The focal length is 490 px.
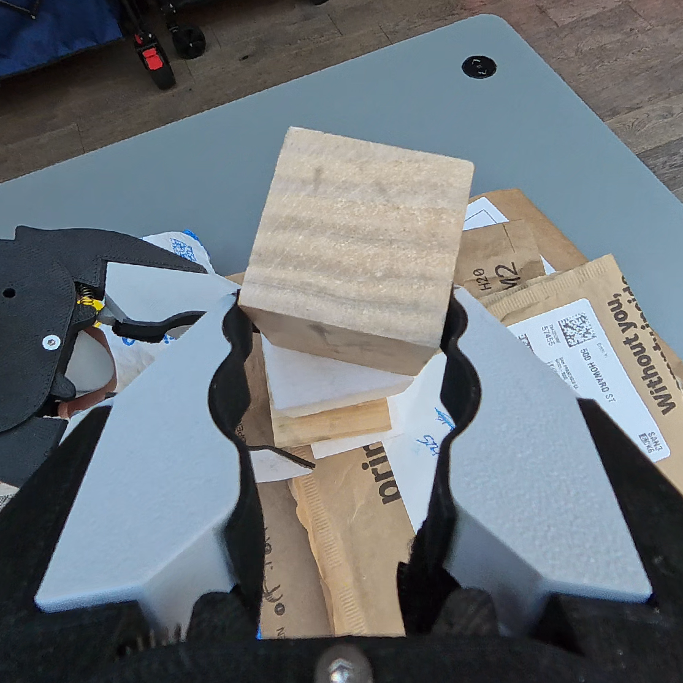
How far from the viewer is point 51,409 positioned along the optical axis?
0.623 ft

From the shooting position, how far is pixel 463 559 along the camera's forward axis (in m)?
0.071

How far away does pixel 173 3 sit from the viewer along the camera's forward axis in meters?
1.749

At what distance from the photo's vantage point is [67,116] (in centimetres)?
182.4

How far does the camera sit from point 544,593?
2.44 inches

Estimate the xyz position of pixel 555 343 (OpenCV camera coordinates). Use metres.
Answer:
(0.130, 0.001, 0.299)

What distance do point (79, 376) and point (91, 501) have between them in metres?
0.143

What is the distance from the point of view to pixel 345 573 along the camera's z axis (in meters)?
0.286

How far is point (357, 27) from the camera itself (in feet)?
6.305

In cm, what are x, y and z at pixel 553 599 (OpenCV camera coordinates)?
(2.6, 3.2, 6.2)

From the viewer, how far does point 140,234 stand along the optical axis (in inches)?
17.61

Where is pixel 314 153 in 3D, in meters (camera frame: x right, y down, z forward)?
(-0.007, -0.050, 0.129)

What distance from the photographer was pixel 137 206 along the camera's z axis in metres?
0.461
